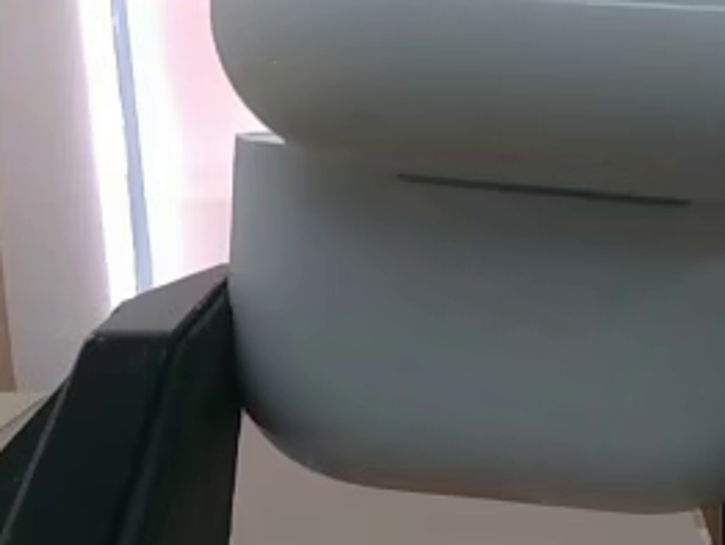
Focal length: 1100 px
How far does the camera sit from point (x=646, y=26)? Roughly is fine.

roughly 0.07m

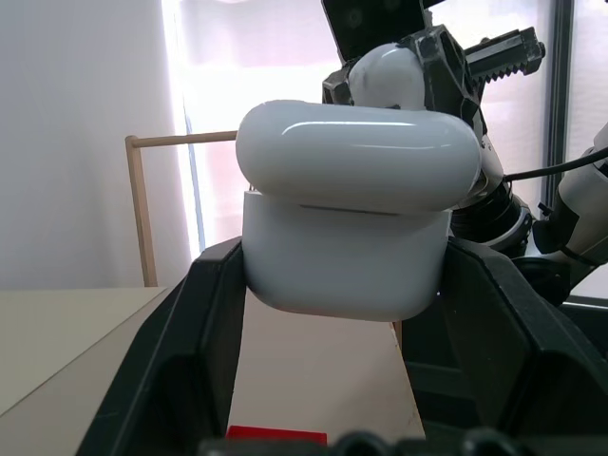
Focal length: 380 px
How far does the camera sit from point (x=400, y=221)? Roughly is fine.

roughly 0.09m

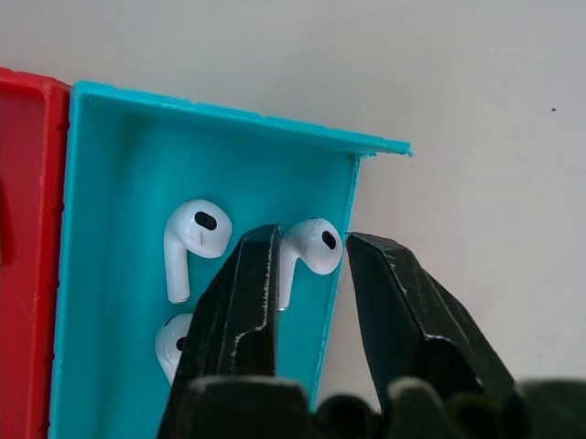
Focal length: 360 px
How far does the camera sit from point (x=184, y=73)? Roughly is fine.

roughly 0.10m

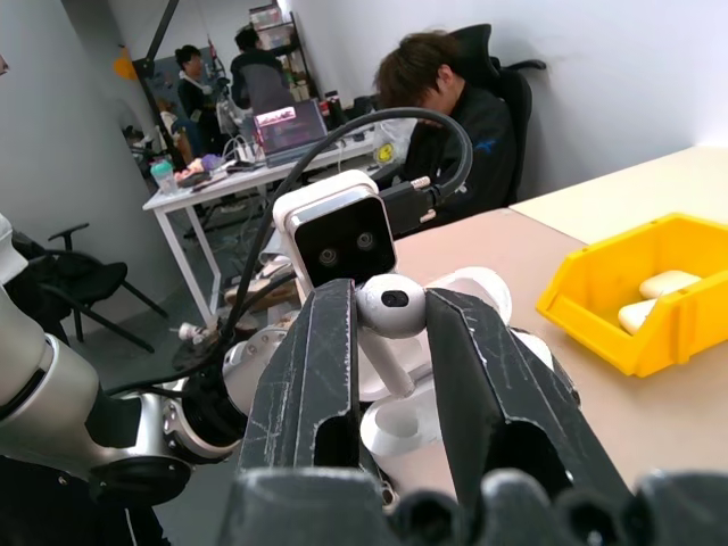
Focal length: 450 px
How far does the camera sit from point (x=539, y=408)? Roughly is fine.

roughly 0.06m

